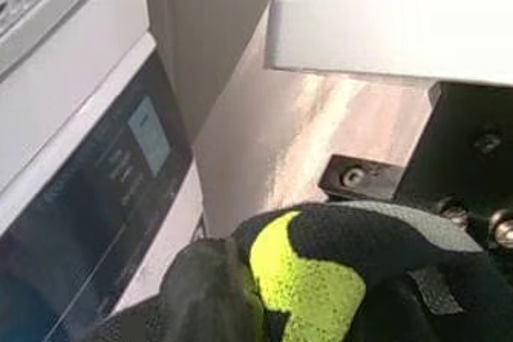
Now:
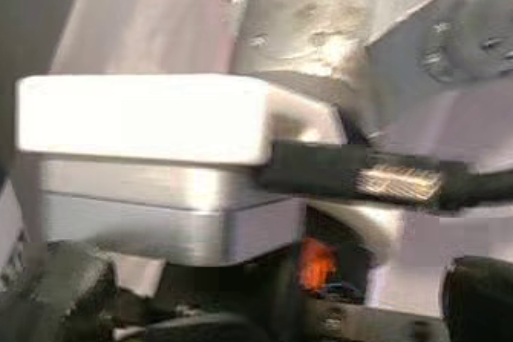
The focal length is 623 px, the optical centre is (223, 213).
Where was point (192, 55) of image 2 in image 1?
hidden
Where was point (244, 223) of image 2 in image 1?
moved
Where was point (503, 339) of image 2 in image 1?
on the gripper
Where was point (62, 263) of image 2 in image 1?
on the gripper
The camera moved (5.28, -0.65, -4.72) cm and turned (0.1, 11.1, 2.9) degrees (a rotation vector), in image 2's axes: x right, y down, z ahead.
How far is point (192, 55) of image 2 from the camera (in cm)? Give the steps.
Same point in image 1: hidden, so can't triangulate
Depth by eye ≈ 37.5 cm
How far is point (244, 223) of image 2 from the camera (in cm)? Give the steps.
Same point in image 1: it moved, so can't triangulate
Depth by eye ≈ 10.0 cm
